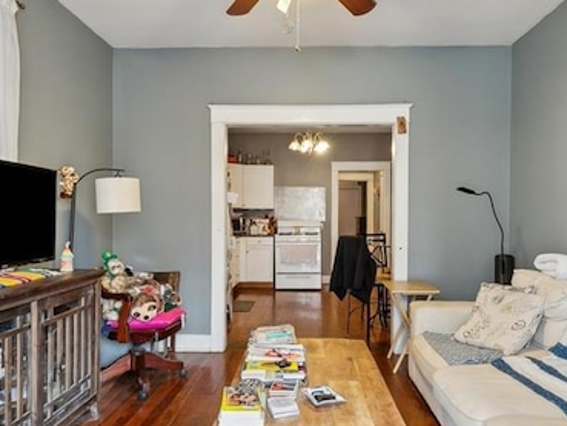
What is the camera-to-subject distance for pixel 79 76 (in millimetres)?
3683

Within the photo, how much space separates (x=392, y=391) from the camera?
10.8 ft

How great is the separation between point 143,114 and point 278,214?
428 cm

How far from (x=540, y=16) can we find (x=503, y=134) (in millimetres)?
989

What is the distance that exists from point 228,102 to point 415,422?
2956 millimetres

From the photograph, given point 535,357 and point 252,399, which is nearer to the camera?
point 252,399

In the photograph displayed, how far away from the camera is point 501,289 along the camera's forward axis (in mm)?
2995

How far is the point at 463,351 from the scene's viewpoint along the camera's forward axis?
8.88ft

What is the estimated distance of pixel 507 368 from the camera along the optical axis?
7.73 feet

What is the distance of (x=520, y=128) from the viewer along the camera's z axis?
4009mm

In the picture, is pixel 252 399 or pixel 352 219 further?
pixel 352 219

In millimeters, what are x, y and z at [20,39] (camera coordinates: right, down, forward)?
(-1586, -1043, 2967)

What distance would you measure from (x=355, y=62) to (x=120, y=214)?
248 cm

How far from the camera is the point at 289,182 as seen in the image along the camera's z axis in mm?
8328

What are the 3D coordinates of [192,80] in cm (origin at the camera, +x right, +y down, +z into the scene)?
(-80, -116, 431)

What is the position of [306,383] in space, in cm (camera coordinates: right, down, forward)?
(10, 75, 206)

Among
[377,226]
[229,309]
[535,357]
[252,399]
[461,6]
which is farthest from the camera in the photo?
[377,226]

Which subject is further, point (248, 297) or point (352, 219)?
point (352, 219)

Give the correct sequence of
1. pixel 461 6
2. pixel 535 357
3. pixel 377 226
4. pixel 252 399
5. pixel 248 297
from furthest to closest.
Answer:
pixel 377 226 → pixel 248 297 → pixel 461 6 → pixel 535 357 → pixel 252 399

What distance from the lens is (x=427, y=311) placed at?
3.22 meters

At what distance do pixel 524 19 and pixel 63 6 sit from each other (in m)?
3.34

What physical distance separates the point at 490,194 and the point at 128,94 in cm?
333

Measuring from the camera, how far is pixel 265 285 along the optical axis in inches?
317
